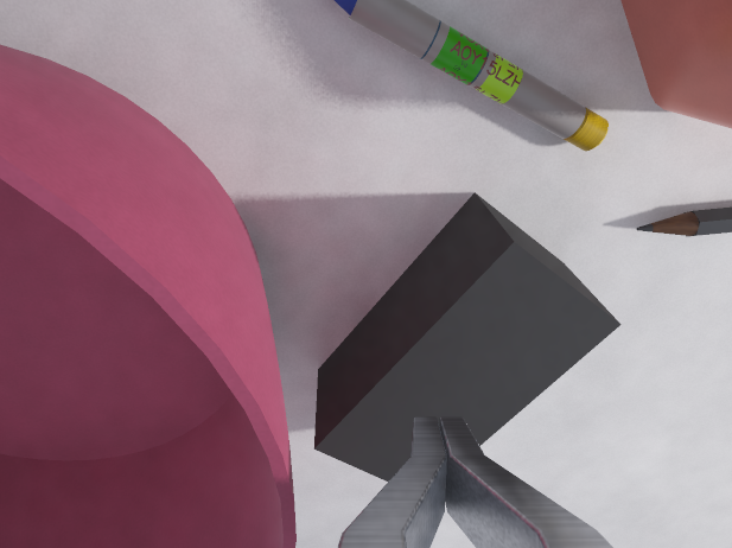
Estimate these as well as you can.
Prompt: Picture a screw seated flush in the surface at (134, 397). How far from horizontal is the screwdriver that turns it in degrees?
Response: 90

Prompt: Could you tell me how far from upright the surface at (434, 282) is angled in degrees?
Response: 0

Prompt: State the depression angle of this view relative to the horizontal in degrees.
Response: 60

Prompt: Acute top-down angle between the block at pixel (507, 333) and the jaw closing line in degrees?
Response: 53

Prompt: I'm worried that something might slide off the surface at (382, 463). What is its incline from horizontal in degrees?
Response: 0

